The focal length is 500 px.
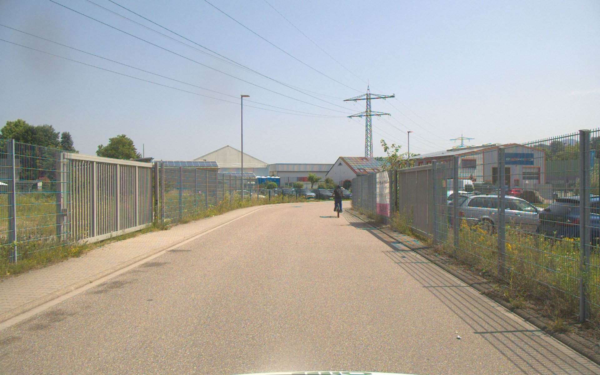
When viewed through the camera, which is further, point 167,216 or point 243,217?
point 243,217

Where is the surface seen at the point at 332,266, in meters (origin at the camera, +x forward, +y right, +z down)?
(9.61, 0.53, 1.49)

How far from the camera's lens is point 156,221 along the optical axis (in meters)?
16.3

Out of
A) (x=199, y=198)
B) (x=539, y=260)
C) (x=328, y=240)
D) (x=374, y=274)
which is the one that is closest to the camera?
(x=539, y=260)

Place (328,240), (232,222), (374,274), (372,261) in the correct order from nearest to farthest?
1. (374,274)
2. (372,261)
3. (328,240)
4. (232,222)

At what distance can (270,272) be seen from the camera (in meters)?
8.80

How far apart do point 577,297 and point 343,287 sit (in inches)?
124

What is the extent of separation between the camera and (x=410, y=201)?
56.3 ft

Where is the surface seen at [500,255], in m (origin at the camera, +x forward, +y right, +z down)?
(7.82, 3.03, 1.05)

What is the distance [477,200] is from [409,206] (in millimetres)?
7947

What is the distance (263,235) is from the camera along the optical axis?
15.4 metres

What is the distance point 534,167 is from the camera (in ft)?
23.2

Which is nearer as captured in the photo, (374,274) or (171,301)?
(171,301)

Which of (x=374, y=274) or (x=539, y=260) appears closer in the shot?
(x=539, y=260)

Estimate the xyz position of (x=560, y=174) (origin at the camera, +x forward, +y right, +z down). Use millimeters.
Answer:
(6321, 3200, -120)

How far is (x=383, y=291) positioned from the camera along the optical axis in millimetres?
7437

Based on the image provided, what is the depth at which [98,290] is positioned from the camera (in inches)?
282

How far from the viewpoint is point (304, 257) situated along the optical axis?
10.7 metres

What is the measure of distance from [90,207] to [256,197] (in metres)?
28.6

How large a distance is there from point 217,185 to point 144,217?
37.1 ft

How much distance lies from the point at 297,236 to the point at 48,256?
7.69 metres

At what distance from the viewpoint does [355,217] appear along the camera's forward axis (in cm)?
2538

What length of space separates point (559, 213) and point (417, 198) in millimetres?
9561
